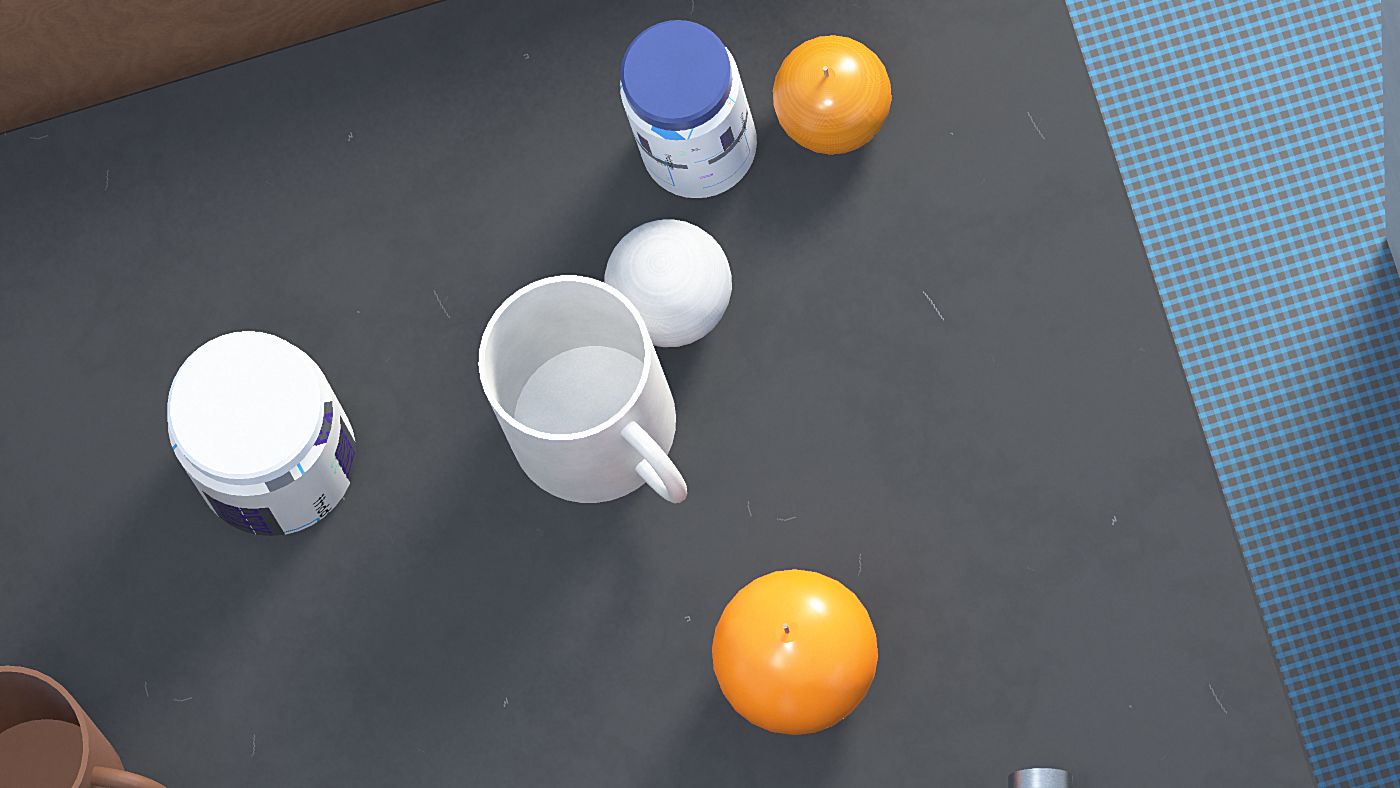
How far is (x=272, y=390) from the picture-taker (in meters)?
3.09

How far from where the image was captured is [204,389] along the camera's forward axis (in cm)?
309.2

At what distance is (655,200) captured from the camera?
3.20 meters

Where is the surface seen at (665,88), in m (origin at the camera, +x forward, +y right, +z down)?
(3.097, -0.018, -0.157)

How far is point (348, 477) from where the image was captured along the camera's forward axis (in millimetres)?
3158

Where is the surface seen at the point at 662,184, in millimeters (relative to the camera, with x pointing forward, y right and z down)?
(3190, -20, -111)

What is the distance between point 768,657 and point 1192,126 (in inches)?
45.06

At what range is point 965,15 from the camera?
3.21 meters

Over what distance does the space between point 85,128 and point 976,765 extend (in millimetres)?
602

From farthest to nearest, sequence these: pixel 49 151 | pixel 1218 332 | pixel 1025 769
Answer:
pixel 1218 332
pixel 49 151
pixel 1025 769

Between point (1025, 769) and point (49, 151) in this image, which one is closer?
point (1025, 769)

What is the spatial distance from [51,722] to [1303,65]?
1276 mm

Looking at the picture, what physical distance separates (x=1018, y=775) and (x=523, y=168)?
0.44 m

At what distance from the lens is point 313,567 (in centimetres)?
315.8

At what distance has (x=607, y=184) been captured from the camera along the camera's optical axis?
10.519 ft

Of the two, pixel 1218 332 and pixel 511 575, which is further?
pixel 1218 332

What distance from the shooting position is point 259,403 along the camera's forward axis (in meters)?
3.09
